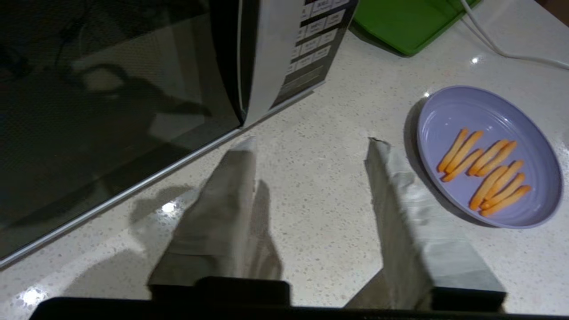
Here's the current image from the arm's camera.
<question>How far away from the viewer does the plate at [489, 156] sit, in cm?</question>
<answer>Close to 37.8 cm.</answer>
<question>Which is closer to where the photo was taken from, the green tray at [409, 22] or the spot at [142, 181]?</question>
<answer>That's the spot at [142, 181].</answer>
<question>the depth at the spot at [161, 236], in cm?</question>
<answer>Around 26.2 cm.</answer>
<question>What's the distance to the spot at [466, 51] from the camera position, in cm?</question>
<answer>45.4 cm, roughly.</answer>
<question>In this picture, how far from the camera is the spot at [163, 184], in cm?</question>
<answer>Looks like 28.2 cm.</answer>
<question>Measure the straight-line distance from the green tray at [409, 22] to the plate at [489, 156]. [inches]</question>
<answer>I get 9.2 in.</answer>
